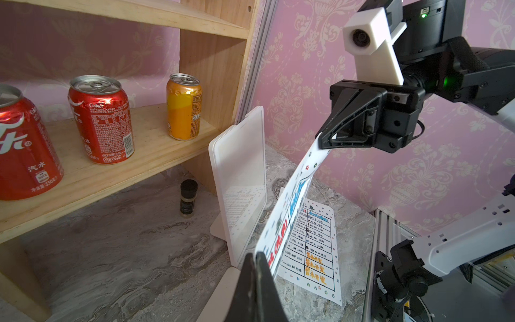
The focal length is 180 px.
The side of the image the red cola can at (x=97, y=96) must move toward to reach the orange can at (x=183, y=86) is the right.
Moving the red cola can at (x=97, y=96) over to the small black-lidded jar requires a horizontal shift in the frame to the right.
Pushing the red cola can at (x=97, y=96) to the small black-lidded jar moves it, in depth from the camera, farther
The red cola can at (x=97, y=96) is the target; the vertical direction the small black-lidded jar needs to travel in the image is up.
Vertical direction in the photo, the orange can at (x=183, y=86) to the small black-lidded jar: down.
